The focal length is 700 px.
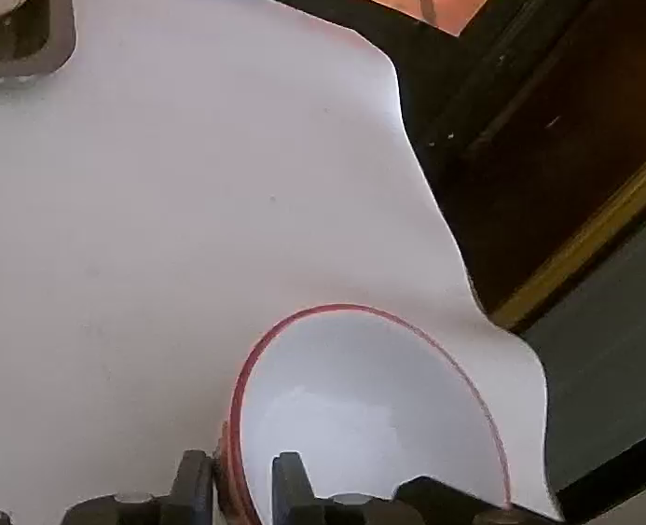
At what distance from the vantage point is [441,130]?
3.231 ft

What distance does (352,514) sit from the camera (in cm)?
10.5

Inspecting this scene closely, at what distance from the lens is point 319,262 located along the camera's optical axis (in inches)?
10.65

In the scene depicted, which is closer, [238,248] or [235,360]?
[235,360]

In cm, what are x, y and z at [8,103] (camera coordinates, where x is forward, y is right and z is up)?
(23.6, -11.5, 6.1)

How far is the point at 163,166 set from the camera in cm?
25.8

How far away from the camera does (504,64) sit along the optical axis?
2.969 ft

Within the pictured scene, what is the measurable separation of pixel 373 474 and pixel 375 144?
0.212 metres

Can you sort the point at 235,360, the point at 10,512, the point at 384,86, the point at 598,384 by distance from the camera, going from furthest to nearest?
the point at 598,384 > the point at 384,86 > the point at 235,360 > the point at 10,512

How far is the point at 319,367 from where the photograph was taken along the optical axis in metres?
0.182

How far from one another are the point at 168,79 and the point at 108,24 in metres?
0.043

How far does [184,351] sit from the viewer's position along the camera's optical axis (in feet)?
0.686

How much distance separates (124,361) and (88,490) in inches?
1.70

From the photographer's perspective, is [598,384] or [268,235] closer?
[268,235]

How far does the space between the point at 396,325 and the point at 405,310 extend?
0.095 m

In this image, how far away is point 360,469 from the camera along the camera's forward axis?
0.184 meters

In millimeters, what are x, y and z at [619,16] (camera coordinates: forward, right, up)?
(813, 392, 321)

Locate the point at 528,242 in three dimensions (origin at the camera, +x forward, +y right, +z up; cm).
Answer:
(90.8, 27.5, 2.8)

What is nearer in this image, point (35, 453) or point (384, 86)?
point (35, 453)

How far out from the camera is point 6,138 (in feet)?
0.735

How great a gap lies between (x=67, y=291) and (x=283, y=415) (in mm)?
77

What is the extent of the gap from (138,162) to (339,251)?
8.7cm

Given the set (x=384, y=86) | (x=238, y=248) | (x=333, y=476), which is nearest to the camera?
(x=333, y=476)
